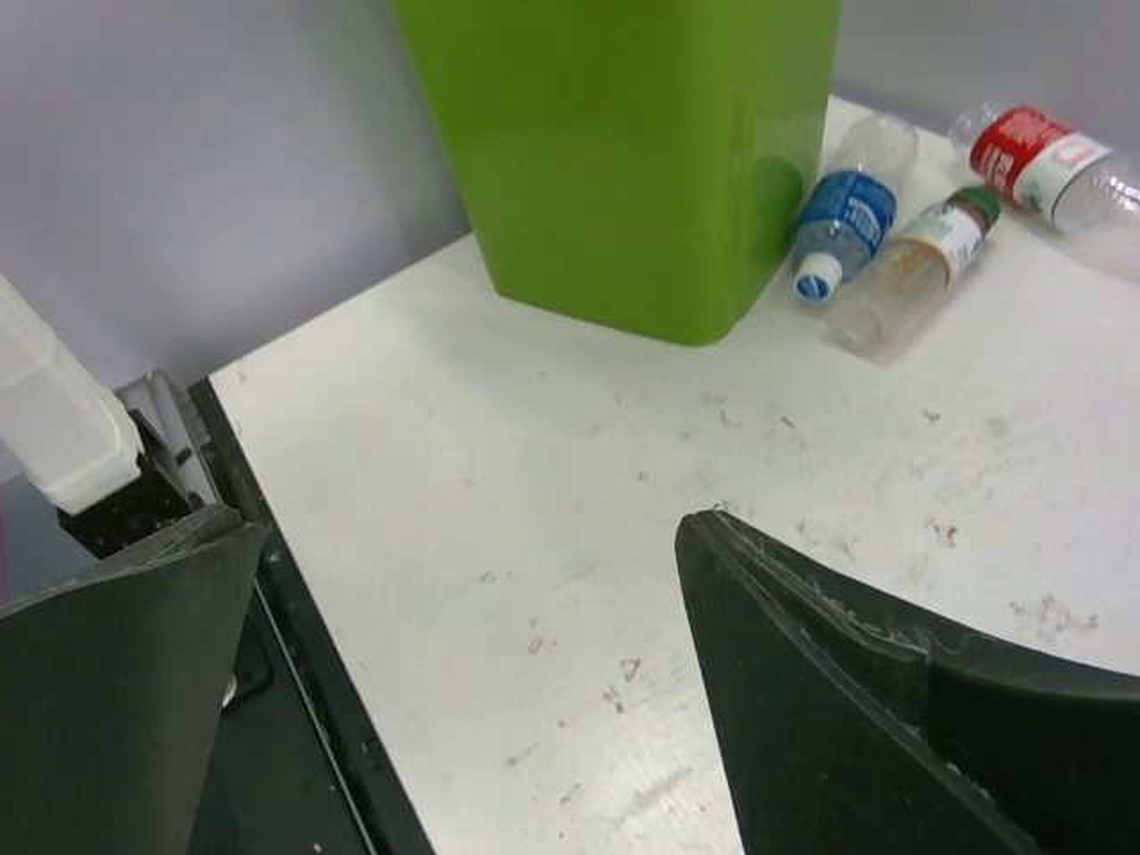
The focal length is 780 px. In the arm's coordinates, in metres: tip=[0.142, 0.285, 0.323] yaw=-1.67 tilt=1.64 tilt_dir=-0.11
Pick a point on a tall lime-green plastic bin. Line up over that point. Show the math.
Tall lime-green plastic bin: at (628, 111)
Where the gripper would land: below the image
Gap right in the image: about 0.071 m
Gap up in the image: about 0.389 m
Image right, in the arm's axes = (cos(yaw), sin(yaw)) = (cos(-1.67), sin(-1.67)) = (-0.099, -0.995)
Image up, in the arm's axes = (-sin(yaw), cos(yaw)) = (0.995, -0.099)
Move = gap right * image right + gap up * image up = 0.071 * (-0.099, -0.995) + 0.389 * (0.995, -0.099) = (0.380, -0.109) m
New position = tip + move = (0.142, 0.285) + (0.380, -0.109) = (0.522, 0.176) m
Distance to move = sqrt(0.380^2 + (-0.109)^2) = 0.395 m
Lined up before moving (within 0.02 m)? 0.395 >= 0.02, so no
